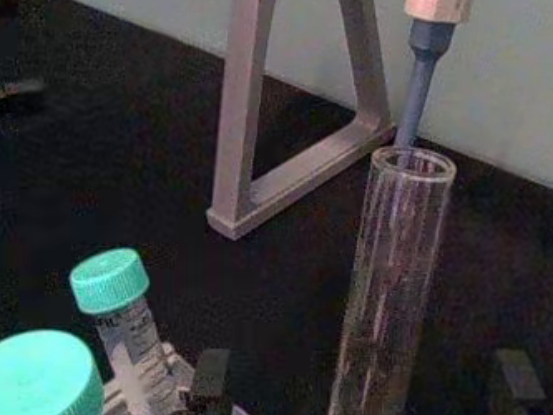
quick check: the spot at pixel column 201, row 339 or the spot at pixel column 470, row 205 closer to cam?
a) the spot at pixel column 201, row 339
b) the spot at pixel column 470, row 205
a
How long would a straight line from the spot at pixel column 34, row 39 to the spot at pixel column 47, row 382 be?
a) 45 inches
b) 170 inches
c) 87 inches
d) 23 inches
d
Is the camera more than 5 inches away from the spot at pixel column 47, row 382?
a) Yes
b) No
a
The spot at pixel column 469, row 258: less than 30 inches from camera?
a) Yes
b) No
a
